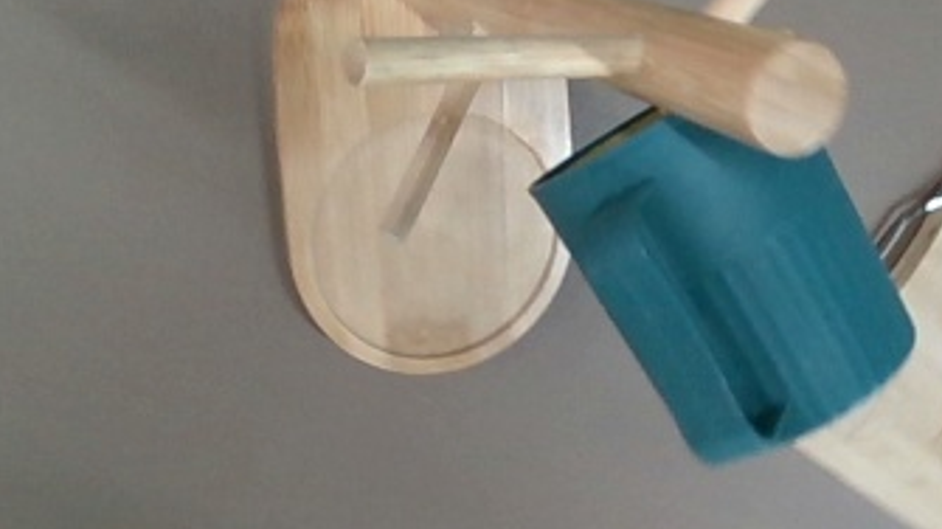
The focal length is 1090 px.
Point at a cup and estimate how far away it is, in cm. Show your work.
Position in the image: (729, 260)
Opposite edges: (643, 115), (832, 418)
Apparent span = sqrt((832 - 643)^2 + (418 - 115)^2) = 357 px
Real span ≈ 9.5 cm
Depth = focal length * real span / apparent span = 1090 * 9.5 / 357 = 29.0 cm
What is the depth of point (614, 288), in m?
0.270
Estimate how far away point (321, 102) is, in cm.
46.9
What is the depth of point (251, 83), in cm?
46.2
